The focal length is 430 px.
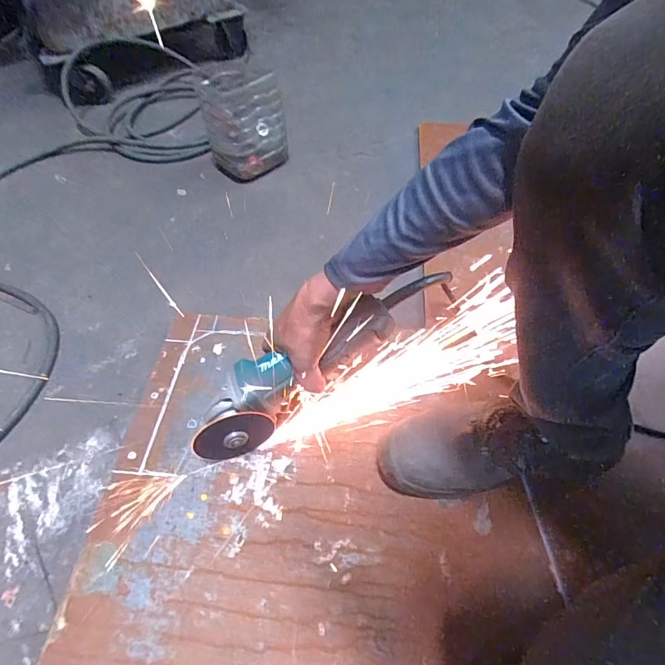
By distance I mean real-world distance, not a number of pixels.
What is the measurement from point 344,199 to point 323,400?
0.528 metres

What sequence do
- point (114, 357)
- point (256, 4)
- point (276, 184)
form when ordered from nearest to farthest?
point (114, 357) → point (276, 184) → point (256, 4)

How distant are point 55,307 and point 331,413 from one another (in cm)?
57.5

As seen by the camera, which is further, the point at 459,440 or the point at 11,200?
the point at 11,200

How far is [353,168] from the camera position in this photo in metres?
1.037

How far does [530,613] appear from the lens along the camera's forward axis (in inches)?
18.17

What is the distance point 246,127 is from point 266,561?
0.823 meters

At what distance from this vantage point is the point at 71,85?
1175mm

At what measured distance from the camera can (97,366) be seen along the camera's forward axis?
709 millimetres

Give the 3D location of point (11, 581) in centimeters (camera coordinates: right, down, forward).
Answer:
(-37.9, 29.4, 50.5)

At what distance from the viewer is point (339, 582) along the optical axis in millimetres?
489

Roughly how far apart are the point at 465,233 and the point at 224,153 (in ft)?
2.412

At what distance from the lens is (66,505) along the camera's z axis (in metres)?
0.557

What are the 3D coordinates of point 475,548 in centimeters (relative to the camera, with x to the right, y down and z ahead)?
(17.0, 25.6, 50.9)

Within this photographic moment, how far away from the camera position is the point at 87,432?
2.019 ft

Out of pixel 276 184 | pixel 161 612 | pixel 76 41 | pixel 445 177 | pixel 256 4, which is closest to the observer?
pixel 445 177

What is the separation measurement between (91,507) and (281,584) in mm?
270

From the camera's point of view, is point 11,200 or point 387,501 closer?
point 387,501

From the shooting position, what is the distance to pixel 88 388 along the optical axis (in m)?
0.681

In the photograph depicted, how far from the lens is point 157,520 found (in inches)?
20.85

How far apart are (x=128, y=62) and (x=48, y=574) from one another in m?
1.276

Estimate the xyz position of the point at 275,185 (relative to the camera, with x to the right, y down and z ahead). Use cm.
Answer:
(-12.8, -32.8, 95.9)

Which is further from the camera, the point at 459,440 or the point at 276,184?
the point at 276,184
